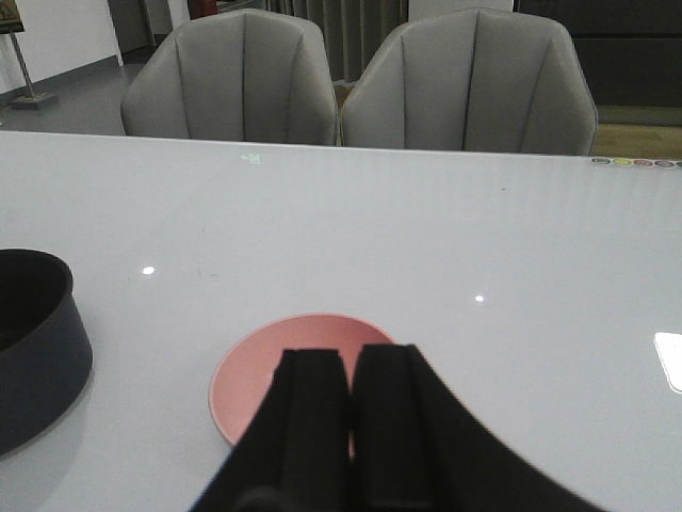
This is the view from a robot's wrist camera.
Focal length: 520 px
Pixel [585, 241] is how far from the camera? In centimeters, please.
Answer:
59.6 cm, roughly.
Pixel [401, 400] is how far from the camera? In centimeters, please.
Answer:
9.0 cm, roughly.
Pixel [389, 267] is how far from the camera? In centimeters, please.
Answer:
56.9 cm, roughly.
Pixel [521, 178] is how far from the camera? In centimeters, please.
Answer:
74.6 cm, roughly.
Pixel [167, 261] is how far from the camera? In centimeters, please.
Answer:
60.0 cm, roughly.
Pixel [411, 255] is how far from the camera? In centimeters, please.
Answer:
58.8 cm, roughly.
